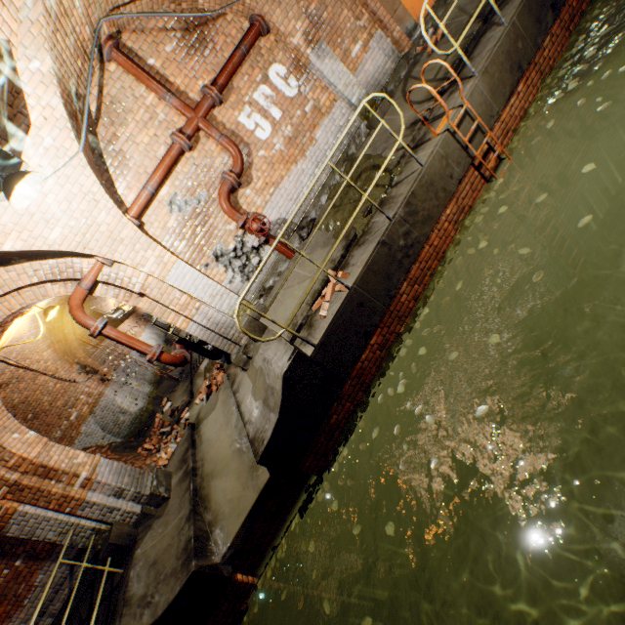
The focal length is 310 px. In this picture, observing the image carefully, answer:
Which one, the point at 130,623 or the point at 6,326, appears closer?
the point at 130,623

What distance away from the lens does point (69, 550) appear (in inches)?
231

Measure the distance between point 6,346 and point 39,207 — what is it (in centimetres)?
521

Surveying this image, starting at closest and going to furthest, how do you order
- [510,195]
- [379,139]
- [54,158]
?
[54,158], [510,195], [379,139]

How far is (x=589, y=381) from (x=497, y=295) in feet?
11.8

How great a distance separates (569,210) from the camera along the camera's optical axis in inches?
246

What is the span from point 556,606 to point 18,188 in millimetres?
9210

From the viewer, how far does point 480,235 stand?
4.81 meters

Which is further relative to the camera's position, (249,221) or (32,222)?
(249,221)

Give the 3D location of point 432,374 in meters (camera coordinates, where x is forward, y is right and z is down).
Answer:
(5.54, 2.12, 1.10)

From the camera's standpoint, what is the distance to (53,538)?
18.2 ft

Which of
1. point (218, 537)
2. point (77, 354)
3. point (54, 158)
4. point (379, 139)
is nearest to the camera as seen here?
point (54, 158)

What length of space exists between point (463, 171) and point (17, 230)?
6.62 meters

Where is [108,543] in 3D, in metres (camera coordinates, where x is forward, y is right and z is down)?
(5.53, -3.60, 4.09)

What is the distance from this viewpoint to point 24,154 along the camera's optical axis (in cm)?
395

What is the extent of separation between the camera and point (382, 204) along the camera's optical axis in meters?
5.37

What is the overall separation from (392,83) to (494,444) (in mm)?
7804

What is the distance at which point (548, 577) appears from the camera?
5.06 metres

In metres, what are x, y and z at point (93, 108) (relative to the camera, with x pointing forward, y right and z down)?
(5.05, -3.54, -3.29)

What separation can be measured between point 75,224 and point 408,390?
5922 mm

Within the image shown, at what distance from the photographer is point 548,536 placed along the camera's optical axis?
527 cm

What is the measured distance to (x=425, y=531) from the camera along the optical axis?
20.4 feet

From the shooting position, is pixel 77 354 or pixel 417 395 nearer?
pixel 417 395
